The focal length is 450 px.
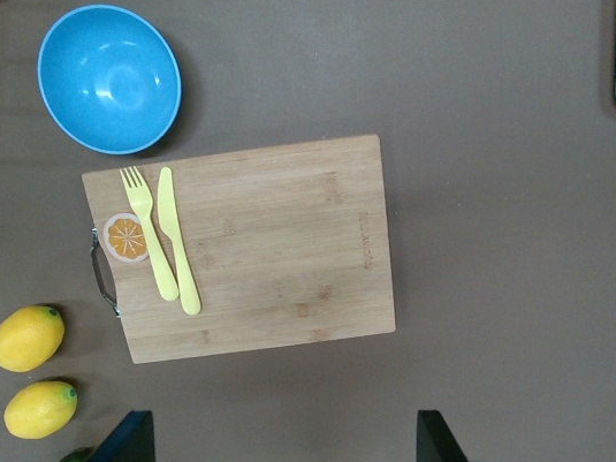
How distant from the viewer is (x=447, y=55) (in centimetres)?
48.1

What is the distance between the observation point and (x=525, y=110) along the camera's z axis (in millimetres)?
494

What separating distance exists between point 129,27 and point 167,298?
0.29 m

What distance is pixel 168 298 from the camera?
1.711 feet

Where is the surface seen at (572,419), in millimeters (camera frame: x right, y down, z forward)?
(363, 259, 589)

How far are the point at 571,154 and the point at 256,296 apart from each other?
1.308 ft

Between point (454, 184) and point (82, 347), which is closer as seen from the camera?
point (454, 184)

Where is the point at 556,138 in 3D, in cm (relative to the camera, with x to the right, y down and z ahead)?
(28.1, -10.4, 50.2)

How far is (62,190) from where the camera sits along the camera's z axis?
510 millimetres

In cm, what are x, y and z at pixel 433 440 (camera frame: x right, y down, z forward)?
(3.6, 6.0, 12.4)

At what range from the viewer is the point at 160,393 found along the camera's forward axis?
0.57 m

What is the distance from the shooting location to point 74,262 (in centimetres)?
52.9

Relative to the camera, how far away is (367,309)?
0.53m

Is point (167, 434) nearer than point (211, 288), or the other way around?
point (211, 288)

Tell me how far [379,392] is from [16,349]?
436 mm

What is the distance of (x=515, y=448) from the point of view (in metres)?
0.60

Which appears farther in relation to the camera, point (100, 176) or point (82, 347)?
point (82, 347)

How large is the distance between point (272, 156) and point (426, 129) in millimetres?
173

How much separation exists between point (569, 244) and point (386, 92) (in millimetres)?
288

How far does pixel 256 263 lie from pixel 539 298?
1.159 ft

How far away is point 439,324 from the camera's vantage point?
55.4cm
